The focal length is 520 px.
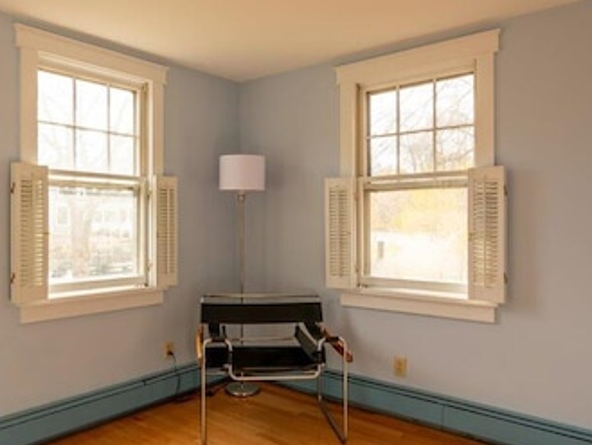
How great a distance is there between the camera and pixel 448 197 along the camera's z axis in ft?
10.9

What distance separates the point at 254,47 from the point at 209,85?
71 cm

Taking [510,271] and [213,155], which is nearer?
[510,271]

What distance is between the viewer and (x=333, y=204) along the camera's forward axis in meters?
3.67

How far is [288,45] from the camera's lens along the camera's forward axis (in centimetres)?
342

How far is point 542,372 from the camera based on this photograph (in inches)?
117

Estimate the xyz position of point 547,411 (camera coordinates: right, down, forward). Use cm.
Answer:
(133, 101, 294)

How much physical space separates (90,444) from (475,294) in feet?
7.80

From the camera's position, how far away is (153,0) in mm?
2661

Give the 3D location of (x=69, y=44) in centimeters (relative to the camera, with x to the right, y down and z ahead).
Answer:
(-135, -106, 300)

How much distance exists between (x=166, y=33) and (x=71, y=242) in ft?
4.60

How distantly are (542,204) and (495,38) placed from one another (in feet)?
3.15

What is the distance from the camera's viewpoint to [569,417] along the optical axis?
289 cm

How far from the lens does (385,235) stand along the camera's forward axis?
11.8 feet

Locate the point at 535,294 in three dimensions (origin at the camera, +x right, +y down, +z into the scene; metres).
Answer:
(1.28, 0.39, 3.00)

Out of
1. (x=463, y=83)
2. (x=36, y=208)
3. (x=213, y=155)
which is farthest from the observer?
(x=213, y=155)

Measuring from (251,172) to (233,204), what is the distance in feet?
1.80

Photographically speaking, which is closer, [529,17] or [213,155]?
[529,17]

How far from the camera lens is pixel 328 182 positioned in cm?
368

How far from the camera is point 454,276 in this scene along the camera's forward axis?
330cm

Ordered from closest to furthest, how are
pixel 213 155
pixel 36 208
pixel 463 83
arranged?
pixel 36 208 < pixel 463 83 < pixel 213 155

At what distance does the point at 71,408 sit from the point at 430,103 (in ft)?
9.49
